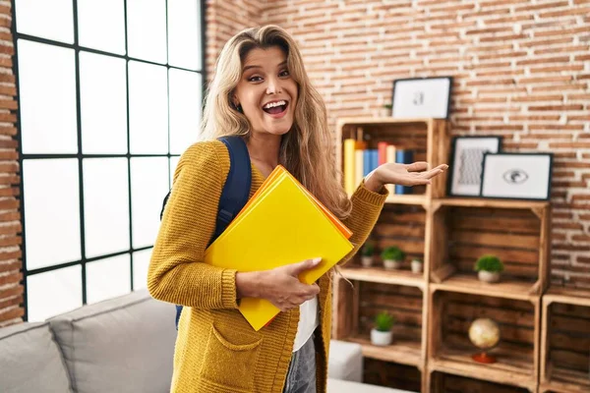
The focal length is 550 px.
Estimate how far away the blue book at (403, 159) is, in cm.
347.5
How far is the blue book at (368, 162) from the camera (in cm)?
351.2
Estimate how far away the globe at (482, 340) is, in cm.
327.5
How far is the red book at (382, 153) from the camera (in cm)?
345.5
